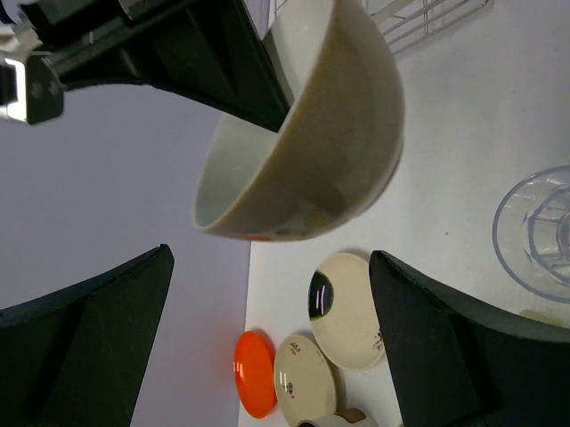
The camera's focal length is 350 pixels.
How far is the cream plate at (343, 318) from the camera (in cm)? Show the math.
Actual size ~ 15.1 cm
Edges: (332, 256), (353, 370)
Size in the image = sqrt((353 - 332)**2 + (370 - 256)**2) = 116 px
Distance from the camera = focal length * actual size / size in the image = 350 * 15.1 / 116 = 45.6 cm
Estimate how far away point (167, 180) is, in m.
0.610
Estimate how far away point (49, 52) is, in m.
0.163
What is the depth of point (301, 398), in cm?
53.8
